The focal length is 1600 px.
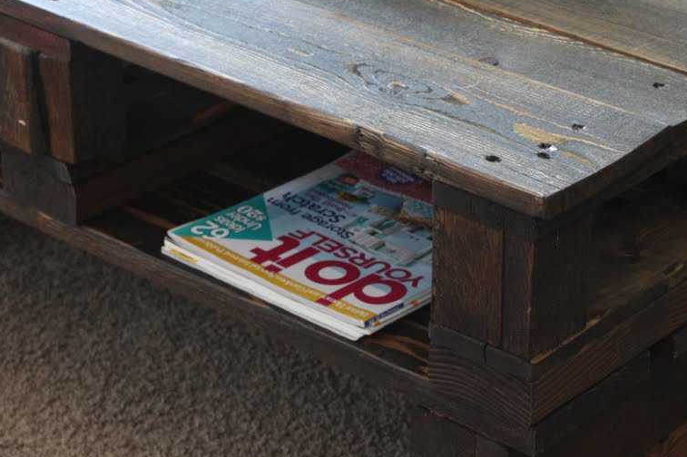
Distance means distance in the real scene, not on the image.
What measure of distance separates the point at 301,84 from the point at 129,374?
0.45 m

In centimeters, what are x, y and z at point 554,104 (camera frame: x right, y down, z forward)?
(13, -8, 101)

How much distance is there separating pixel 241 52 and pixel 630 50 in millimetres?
264

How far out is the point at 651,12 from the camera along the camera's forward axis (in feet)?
3.74

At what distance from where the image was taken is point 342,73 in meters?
1.05

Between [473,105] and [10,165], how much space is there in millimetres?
429

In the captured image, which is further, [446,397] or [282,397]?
[282,397]

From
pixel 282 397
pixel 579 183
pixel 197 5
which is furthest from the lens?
pixel 282 397

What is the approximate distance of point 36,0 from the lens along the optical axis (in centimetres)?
115

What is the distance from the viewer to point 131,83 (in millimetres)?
1398

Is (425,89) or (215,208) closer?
(425,89)

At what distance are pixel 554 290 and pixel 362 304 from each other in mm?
177

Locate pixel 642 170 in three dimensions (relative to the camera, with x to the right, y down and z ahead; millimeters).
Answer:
(184, -35, 979)

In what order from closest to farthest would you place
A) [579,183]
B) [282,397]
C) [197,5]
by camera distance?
1. [579,183]
2. [197,5]
3. [282,397]

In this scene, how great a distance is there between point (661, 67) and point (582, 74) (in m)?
0.05

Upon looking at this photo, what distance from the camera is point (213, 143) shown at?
4.37 ft

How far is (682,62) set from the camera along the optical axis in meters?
1.06

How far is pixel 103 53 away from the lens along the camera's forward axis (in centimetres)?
119

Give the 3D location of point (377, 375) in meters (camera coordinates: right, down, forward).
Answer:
(0.02, 0.10, 1.08)

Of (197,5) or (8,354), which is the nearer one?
(197,5)

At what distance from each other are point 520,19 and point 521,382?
0.28m

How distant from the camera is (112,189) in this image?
4.10 feet

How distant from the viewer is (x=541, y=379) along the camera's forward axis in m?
0.99
